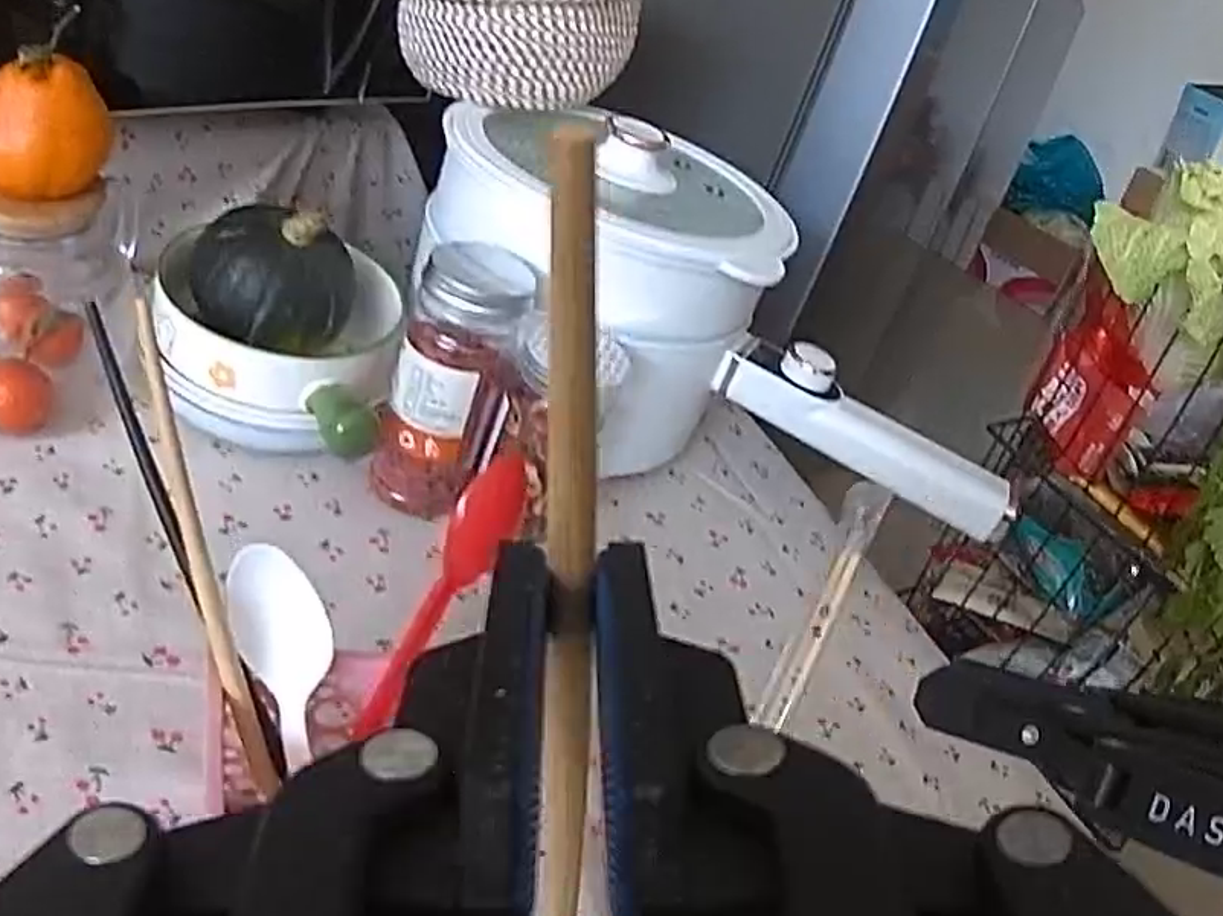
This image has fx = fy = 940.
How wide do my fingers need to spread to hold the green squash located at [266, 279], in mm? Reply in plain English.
Width-wise, the green squash located at [266, 279] comes in at 96 mm.

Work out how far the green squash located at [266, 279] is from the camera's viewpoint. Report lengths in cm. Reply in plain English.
The range from the camera to the green squash located at [266, 279] is 49.1 cm.

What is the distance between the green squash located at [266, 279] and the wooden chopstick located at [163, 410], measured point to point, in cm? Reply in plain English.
The real-world distance between the green squash located at [266, 279] and the wooden chopstick located at [163, 410] is approximately 23.9 cm.

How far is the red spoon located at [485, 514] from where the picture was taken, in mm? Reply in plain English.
In camera coordinates, the red spoon located at [485, 514] has a depth of 281 mm.

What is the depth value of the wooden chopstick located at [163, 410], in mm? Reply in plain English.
The depth of the wooden chopstick located at [163, 410] is 261 mm.

